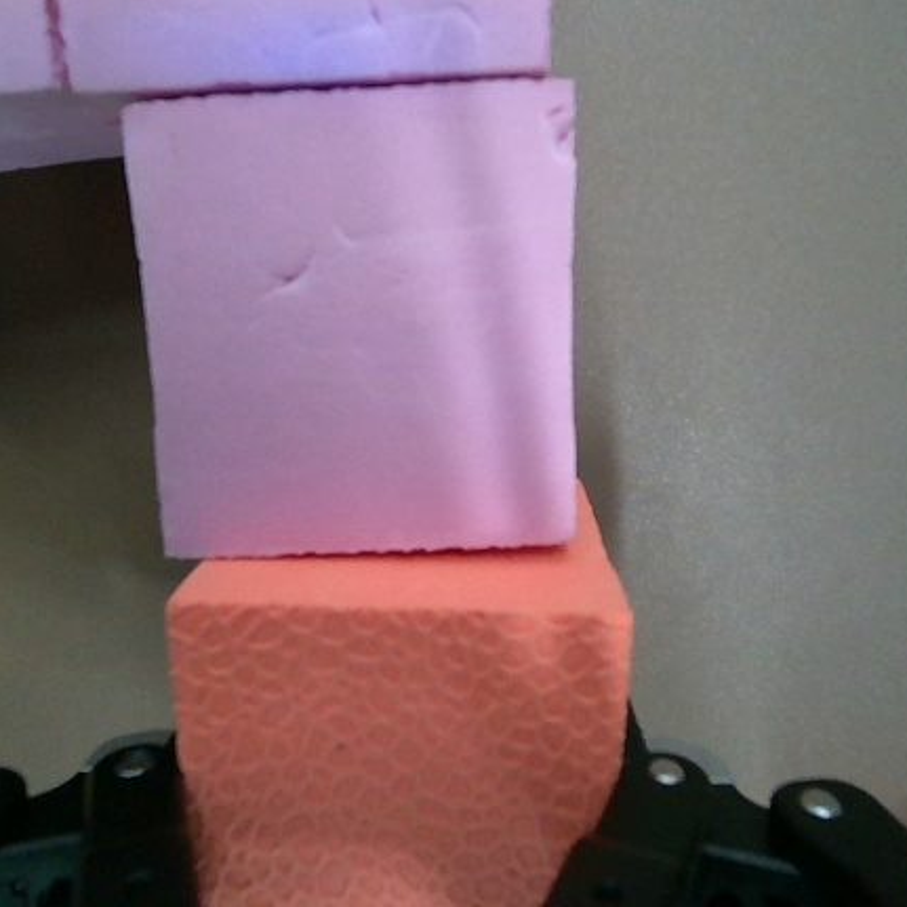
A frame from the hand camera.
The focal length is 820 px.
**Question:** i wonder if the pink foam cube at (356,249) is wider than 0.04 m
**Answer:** yes

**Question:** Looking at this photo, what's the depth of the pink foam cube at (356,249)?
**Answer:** The z-distance from the camera to the pink foam cube at (356,249) is 0.106 m.

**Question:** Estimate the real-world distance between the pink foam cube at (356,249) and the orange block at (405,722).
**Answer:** Straight-line distance, the pink foam cube at (356,249) to the orange block at (405,722): 0.062 m.

